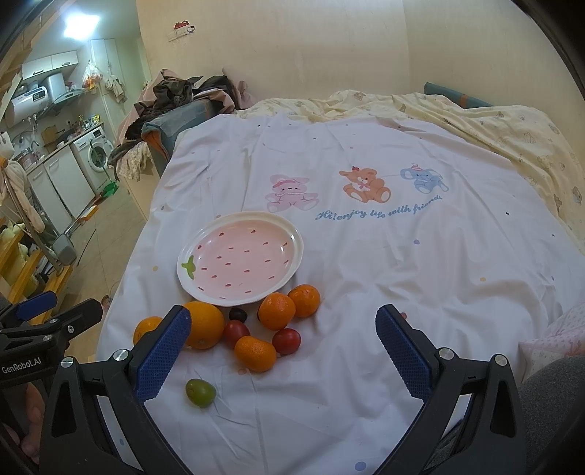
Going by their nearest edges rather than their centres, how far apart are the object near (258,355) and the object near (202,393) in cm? 4.2
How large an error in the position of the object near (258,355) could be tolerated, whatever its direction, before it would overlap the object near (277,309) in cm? 1.9
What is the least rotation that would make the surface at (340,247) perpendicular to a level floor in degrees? 90
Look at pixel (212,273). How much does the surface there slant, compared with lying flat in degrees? 10
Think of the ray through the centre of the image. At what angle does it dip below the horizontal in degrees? 43
